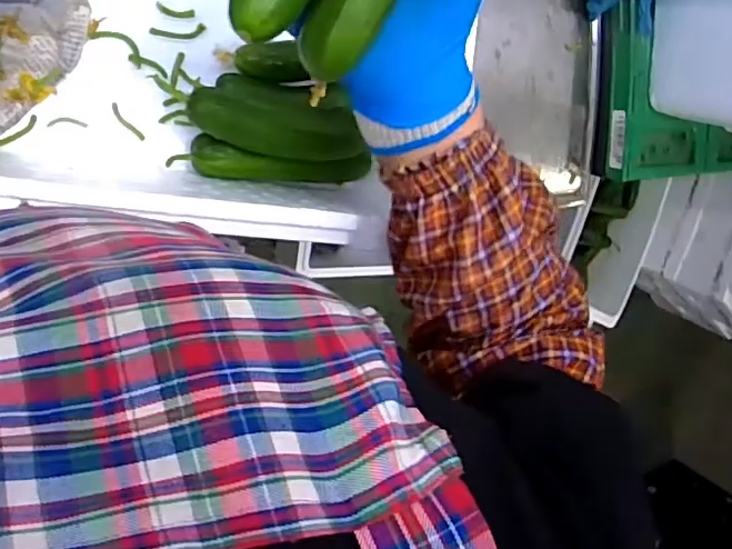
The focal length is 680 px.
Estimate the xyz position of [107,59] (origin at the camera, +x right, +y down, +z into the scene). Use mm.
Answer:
(-169, -144, 414)

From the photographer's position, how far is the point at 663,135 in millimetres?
724

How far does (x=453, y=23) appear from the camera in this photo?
1.038 feet

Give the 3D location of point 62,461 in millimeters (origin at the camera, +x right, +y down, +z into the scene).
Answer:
(-89, 61, 192)

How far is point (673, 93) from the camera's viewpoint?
683mm

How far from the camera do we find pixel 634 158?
0.698m

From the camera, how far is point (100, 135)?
424 millimetres

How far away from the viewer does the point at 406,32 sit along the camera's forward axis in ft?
1.020

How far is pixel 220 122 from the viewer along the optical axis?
16.82 inches

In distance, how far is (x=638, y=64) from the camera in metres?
0.664

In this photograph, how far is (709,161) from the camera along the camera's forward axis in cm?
76.1
